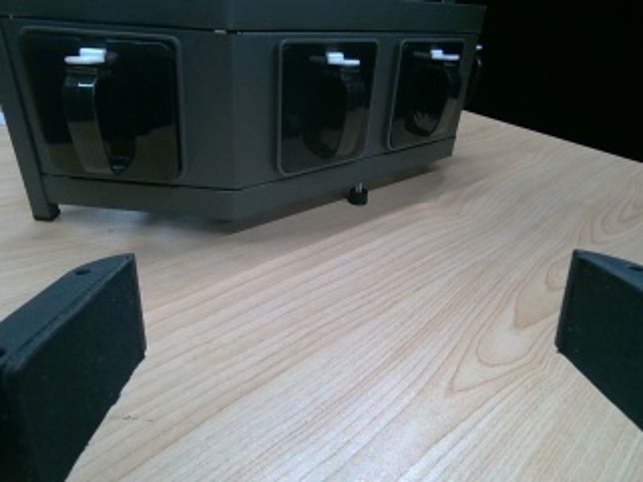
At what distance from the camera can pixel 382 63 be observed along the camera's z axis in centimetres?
30.0

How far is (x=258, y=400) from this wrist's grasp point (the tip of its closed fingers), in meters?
0.088

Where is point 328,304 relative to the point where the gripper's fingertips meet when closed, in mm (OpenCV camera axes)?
(-1, 26, 121)

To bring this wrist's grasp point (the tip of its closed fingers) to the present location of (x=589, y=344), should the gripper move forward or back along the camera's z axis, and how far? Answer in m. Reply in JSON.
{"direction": "back", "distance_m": 0.025}

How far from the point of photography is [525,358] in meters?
0.216

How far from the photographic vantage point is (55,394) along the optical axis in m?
0.063

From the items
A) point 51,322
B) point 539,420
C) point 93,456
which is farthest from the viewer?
point 539,420

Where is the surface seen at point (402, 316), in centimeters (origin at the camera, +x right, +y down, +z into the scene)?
(4.3, 4.0, 23.3)

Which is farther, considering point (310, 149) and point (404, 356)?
point (310, 149)

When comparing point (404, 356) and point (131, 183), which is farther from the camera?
point (131, 183)

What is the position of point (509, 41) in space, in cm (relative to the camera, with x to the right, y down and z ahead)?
(46.7, -49.8, 110.1)

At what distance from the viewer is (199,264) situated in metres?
0.253

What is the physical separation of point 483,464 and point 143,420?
0.126m

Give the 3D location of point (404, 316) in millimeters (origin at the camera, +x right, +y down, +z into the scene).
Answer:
(44, 40, 234)

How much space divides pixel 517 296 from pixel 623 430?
9.2 centimetres

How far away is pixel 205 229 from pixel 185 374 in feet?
0.416

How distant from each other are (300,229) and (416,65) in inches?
5.83

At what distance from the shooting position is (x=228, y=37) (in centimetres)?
21.8

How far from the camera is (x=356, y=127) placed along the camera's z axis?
0.284 metres

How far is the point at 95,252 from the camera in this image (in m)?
0.251

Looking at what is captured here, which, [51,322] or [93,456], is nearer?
[51,322]

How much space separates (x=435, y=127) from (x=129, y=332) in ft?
1.087

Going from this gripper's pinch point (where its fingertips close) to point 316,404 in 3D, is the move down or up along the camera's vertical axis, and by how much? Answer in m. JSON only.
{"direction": "down", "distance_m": 0.058}

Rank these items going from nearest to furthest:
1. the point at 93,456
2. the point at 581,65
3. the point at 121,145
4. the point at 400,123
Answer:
the point at 93,456
the point at 121,145
the point at 400,123
the point at 581,65

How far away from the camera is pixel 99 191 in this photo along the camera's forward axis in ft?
0.865

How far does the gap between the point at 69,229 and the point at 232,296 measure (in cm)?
12.3

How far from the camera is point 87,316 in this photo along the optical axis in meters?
0.072
